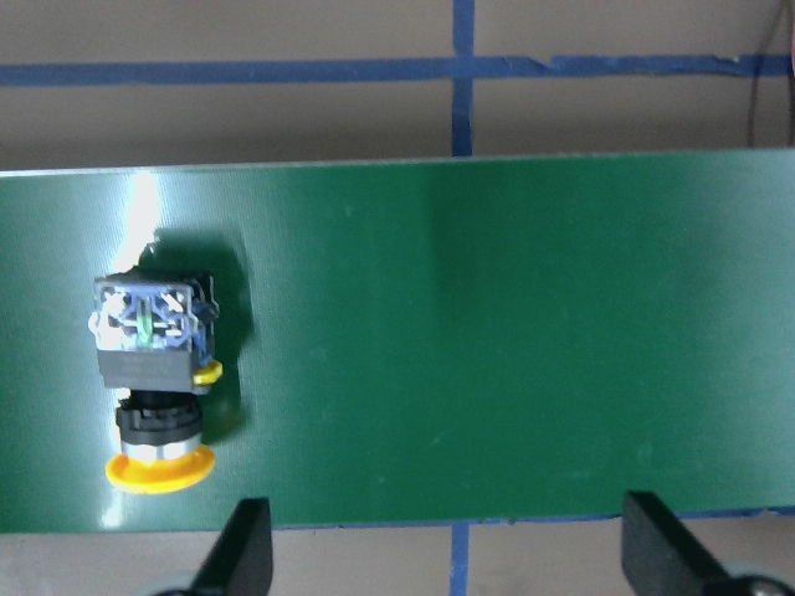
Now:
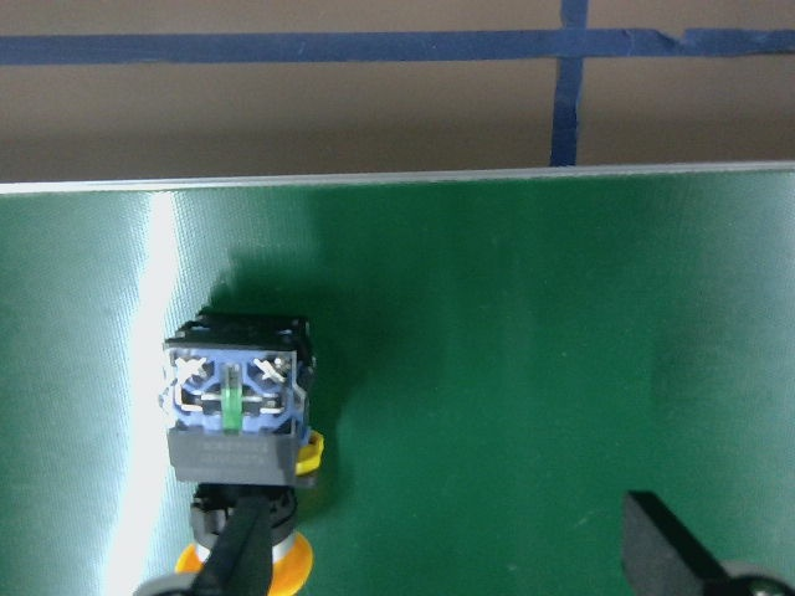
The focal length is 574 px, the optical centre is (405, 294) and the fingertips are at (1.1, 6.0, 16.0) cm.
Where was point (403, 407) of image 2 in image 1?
[289, 347]
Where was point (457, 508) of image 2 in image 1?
[335, 429]
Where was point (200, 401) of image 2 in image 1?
[122, 326]
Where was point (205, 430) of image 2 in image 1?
[125, 347]
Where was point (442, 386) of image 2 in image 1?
[318, 329]
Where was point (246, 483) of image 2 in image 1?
[156, 390]
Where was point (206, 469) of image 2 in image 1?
[126, 378]
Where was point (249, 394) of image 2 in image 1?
[157, 321]
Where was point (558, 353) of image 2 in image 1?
[405, 301]
